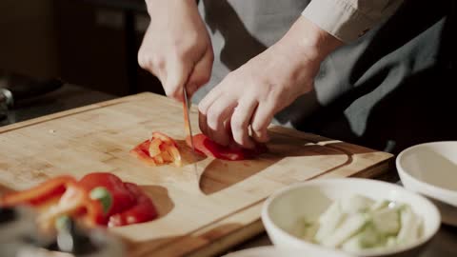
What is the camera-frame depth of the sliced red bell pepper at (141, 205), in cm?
90.7
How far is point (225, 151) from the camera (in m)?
1.07
